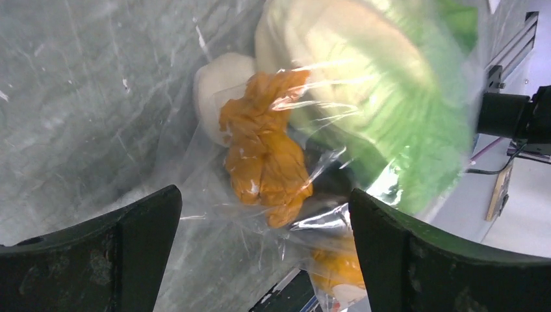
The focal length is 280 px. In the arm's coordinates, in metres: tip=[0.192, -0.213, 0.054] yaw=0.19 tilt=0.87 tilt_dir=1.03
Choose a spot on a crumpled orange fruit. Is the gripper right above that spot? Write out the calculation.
Crumpled orange fruit: pixel (263, 159)
Spot straight below the gripper: (260, 188)
Gap right in the image ≈ 0.003 m
Gap up in the image ≈ 0.016 m
Image right, in the arm's axes = (cos(yaw), sin(yaw)) = (cos(0.19), sin(0.19)) = (0.982, 0.189)
Image up, in the arm's axes = (-sin(yaw), cos(yaw)) = (-0.189, 0.982)
Move = gap right · image right + gap up · image up = 0.003 · (0.982, 0.189) + 0.016 · (-0.189, 0.982) = (0.000, 0.016) m
New position = tip + move = (0.192, -0.213) + (0.000, 0.016) = (0.192, -0.197) m
Length of the move = √(0.000² + 0.016²) = 0.016 m
Lined up (within 0.02 m)? 0.016 < 0.02, so yes
